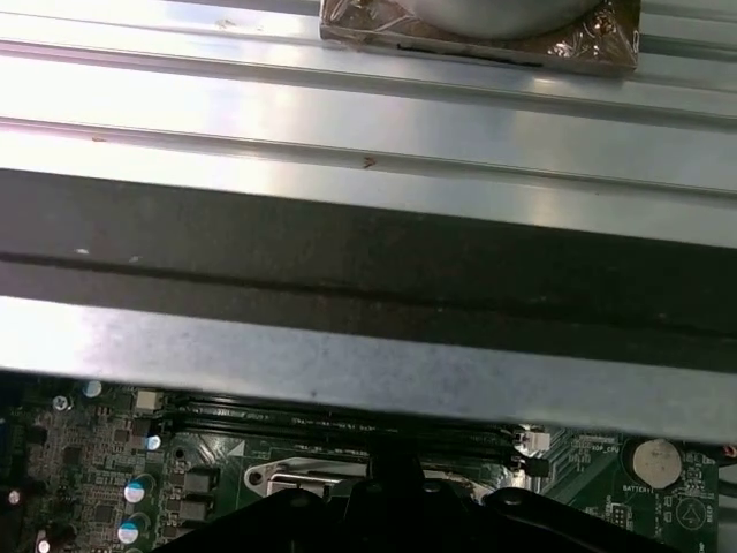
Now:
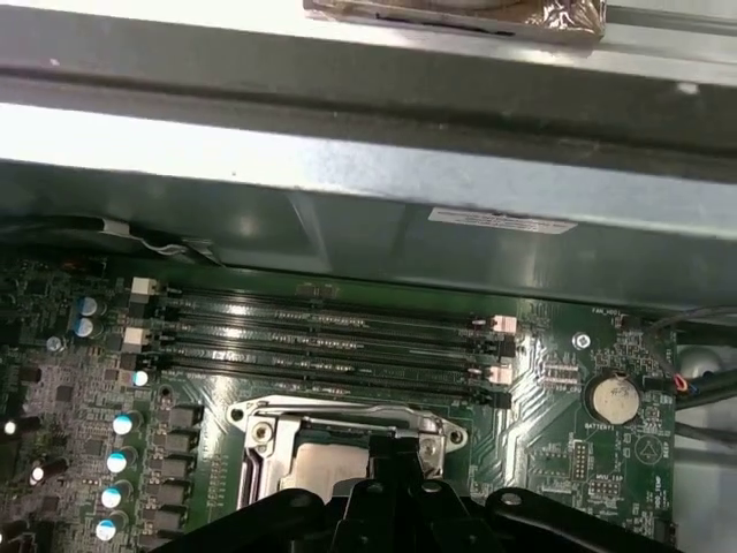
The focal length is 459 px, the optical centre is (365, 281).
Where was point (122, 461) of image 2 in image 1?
[134, 531]
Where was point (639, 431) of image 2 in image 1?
[681, 494]
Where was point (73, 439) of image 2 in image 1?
[81, 505]
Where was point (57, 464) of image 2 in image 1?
[64, 533]
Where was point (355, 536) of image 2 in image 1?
on the gripper
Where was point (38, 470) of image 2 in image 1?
[44, 543]
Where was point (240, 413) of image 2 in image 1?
[258, 476]
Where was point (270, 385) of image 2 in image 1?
[290, 446]
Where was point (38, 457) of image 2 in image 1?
[44, 526]
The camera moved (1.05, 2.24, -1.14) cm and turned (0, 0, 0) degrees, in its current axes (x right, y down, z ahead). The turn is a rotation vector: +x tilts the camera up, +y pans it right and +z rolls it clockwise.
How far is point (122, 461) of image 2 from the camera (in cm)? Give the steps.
Same point in image 1: (134, 531)
Lens distortion: small
With the camera's turn undone = (134, 531) rotated by (0, 0, 0) degrees = (134, 531)
Disparity in y = 531 − 461 = 70 px
Pixels from centre = 531 − 281 = 250 px
Depth = (focal length × move down − pixels from centre × move ahead) / disparity = (459 × 2.24 − 250 × (-1.14)) / 70 = (1028.16 − (-285)) / 70 = 1313.16 / 70 = 18.8 cm
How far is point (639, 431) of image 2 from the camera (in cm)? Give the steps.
Same point in image 1: (681, 494)
Lens distortion: small
With the camera's turn undone = (681, 494) rotated by (0, 0, 0) degrees = (681, 494)
Disparity in y = 494 − 431 = 63 px
Pixels from centre = 494 − 281 = 213 px
Depth = (focal length × move down − pixels from centre × move ahead) / disparity = (459 × 2.24 − 213 × (-1.14)) / 63 = (1028.16 − (-242.82)) / 63 = 1270.98 / 63 = 20.2 cm
